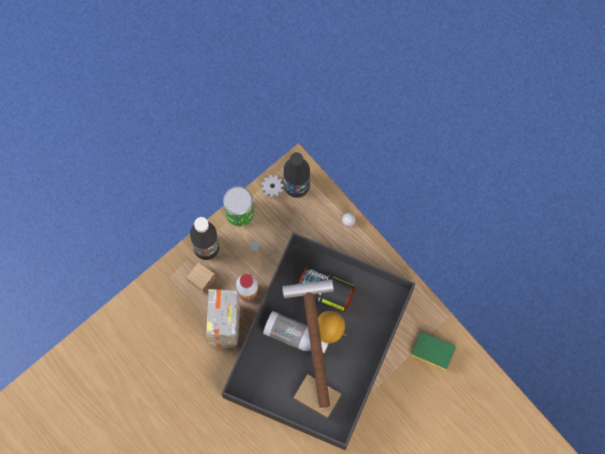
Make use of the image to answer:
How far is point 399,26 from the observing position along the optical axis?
5782 mm

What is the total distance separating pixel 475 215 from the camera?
565.4 centimetres

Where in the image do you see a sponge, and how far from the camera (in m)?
(433, 351), 4.598 m

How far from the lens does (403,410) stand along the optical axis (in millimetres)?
4593

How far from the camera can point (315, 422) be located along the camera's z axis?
458.3 centimetres

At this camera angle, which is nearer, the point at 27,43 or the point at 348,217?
the point at 348,217

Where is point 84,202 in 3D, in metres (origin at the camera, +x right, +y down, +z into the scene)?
(-0.605, -0.067, 5.663)

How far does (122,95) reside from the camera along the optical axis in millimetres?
5736

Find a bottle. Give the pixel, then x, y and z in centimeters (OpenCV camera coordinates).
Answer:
(289, 332), at (-2.9, 23.6, 457.5)

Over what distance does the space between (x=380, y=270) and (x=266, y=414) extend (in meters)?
0.413

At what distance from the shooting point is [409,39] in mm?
5773

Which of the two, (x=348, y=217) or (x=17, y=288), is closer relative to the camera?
(x=348, y=217)

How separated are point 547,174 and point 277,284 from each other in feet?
4.243

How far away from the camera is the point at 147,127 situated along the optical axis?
571.4 cm

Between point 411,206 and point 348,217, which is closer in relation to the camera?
point 348,217

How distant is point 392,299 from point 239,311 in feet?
1.147

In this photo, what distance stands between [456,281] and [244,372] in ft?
3.798

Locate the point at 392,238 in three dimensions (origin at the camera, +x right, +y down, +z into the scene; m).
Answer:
(0.249, 0.033, 5.639)

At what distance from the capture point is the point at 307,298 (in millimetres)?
4500
